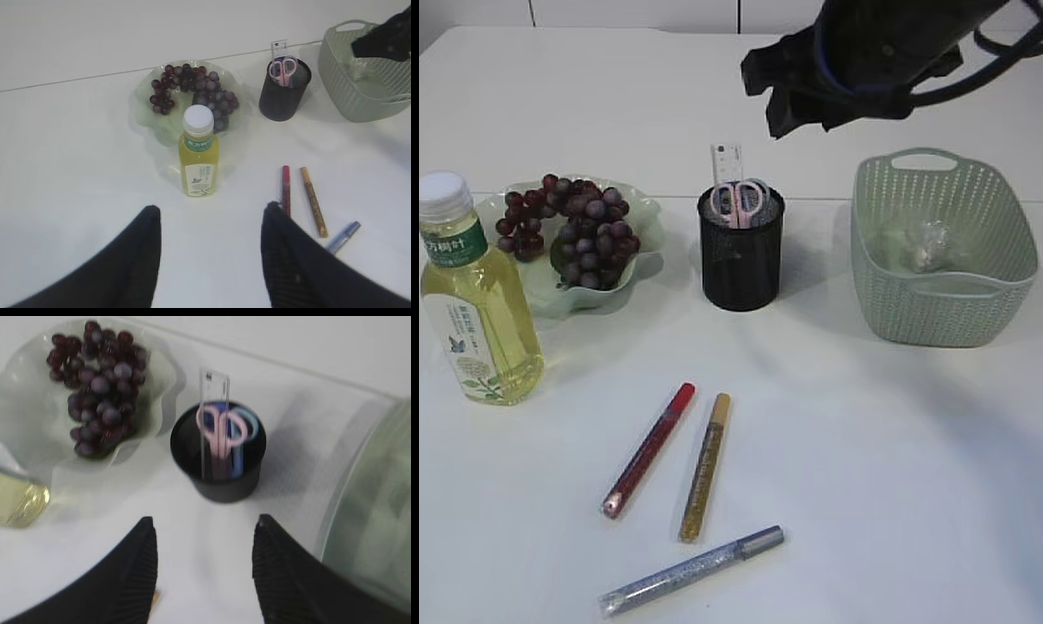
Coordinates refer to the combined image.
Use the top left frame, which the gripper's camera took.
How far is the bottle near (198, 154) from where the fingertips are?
Around 32.4 centimetres to the bottle near (198, 154).
